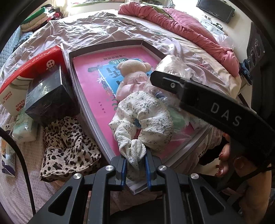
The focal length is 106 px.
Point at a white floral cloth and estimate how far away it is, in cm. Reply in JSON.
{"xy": [146, 115], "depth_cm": 11.2}
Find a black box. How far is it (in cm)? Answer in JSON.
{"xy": [50, 98], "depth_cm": 10.1}
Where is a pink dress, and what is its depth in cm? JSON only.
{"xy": [133, 75], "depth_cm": 15.6}
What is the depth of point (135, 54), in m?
0.249
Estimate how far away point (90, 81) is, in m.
0.179
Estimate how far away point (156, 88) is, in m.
0.130
